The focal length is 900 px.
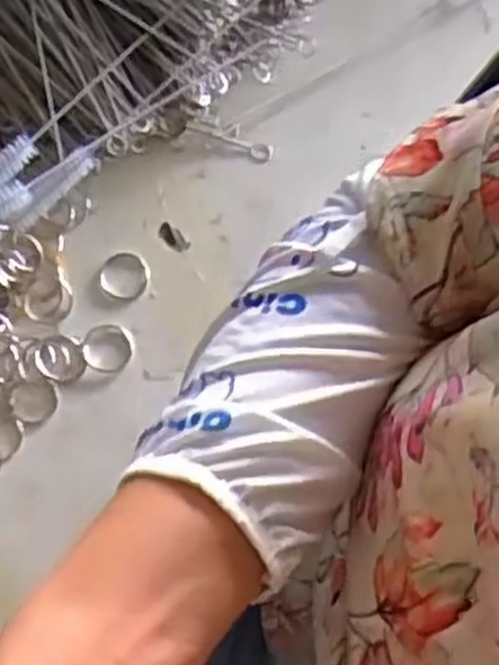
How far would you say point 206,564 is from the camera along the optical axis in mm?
278

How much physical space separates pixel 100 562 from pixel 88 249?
229 mm

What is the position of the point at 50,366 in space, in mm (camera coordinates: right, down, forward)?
(-100, 17, 449)

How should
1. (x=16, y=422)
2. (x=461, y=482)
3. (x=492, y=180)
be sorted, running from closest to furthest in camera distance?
1. (x=461, y=482)
2. (x=492, y=180)
3. (x=16, y=422)

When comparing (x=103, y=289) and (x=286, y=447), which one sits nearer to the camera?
(x=286, y=447)

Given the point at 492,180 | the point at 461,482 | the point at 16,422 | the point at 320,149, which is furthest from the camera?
the point at 320,149

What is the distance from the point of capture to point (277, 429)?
29.2 cm

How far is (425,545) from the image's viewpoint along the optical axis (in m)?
0.278

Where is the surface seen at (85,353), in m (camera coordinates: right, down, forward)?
(-0.082, 0.011, 0.449)

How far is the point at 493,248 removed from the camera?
0.995 ft

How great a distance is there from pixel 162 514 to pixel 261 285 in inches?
3.82

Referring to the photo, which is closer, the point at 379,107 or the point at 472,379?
the point at 472,379

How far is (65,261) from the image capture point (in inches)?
18.19

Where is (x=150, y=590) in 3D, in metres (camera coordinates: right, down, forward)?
(-0.030, 0.077, 0.266)

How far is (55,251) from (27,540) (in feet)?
0.484

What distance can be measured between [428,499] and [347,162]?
24.9cm

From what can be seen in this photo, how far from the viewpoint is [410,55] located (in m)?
0.501

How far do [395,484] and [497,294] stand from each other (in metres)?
0.076

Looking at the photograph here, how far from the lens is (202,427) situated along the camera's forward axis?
292mm

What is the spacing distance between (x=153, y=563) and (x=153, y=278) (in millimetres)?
219

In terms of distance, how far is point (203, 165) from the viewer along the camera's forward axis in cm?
47.9

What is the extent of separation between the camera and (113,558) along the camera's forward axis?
269 millimetres

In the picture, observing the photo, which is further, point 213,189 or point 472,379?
point 213,189
